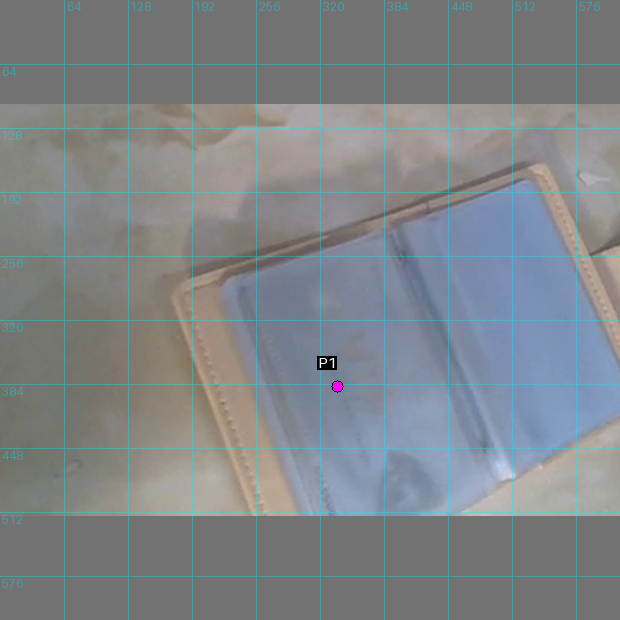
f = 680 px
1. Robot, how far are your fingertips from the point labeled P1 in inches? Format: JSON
{"result_in": 4.9}
